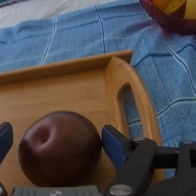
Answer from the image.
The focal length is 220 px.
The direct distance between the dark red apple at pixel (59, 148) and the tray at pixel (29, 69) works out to 205 mm.
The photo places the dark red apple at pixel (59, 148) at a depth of 127 mm.
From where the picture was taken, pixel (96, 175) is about 162 mm away.
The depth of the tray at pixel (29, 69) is 305 mm.
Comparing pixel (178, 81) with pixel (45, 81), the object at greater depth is pixel (45, 81).
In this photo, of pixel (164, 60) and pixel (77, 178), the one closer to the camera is pixel (77, 178).
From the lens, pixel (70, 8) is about 661 mm away.
